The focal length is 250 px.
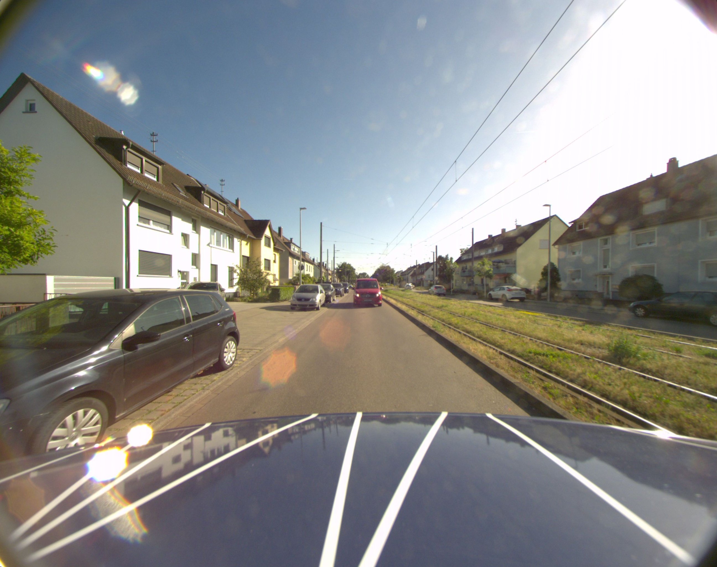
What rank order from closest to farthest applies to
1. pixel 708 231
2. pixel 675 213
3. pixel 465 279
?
pixel 708 231 < pixel 675 213 < pixel 465 279

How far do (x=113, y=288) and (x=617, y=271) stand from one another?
36534 mm

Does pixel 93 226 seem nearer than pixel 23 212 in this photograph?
No

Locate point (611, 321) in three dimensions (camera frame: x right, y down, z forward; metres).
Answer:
(11.31, 1.57, 11.31)

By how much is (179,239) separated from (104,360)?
56.6 ft

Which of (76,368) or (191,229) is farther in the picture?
(191,229)

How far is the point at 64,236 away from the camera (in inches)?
492

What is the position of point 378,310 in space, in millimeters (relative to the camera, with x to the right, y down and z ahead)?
(1116, 1448, 15322)

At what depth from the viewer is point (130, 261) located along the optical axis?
13.0m

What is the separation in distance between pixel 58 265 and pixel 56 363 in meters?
16.1

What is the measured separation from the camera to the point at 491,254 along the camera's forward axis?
145ft

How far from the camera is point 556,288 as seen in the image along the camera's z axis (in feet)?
84.0

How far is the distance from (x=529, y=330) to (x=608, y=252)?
2381cm

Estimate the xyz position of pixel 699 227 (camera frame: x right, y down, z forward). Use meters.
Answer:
(22.96, -3.93, 16.99)

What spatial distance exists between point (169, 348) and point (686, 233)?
29.6 meters

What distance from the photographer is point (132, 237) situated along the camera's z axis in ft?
43.0

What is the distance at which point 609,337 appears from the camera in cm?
719

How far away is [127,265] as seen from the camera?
12716mm

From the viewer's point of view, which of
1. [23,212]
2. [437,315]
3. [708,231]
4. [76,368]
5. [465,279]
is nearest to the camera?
[76,368]

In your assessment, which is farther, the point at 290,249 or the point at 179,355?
the point at 290,249

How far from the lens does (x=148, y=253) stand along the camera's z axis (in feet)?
46.0

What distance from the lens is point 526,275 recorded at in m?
37.1

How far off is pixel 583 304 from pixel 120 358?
25.9 m
